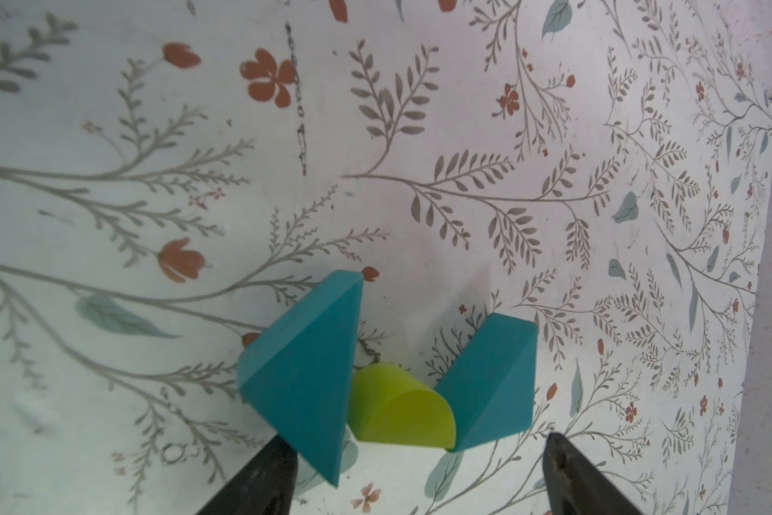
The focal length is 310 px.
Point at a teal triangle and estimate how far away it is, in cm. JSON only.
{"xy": [485, 387], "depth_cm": 12.0}
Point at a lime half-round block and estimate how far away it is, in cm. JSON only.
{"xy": [401, 413], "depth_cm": 9.7}
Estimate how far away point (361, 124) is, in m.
0.118
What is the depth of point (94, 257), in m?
0.084
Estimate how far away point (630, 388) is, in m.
0.223
